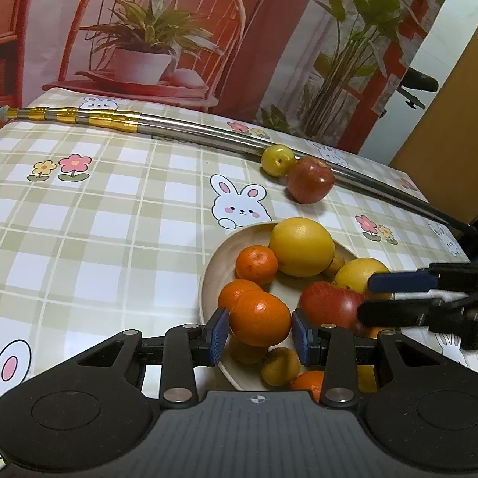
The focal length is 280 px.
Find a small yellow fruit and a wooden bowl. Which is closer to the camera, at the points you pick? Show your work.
Small yellow fruit: at (279, 160), depth ≈ 36.3 cm
Wooden bowl: at (220, 271), depth ≈ 22.4 cm
Comparison: 22.4 < 36.3
Closer: wooden bowl
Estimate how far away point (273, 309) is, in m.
0.152
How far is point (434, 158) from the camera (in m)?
0.639
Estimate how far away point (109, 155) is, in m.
0.291
